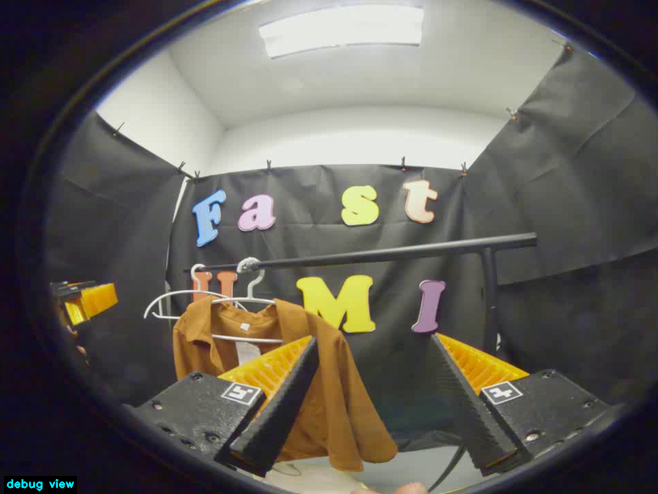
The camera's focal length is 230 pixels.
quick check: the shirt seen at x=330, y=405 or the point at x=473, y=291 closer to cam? the shirt seen at x=330, y=405
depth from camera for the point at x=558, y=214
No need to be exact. 15 inches
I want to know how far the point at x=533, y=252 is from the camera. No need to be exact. 20 inches
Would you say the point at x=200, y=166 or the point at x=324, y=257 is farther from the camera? the point at x=200, y=166
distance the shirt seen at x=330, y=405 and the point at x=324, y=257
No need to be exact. 14 inches
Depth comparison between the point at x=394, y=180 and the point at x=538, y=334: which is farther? the point at x=394, y=180
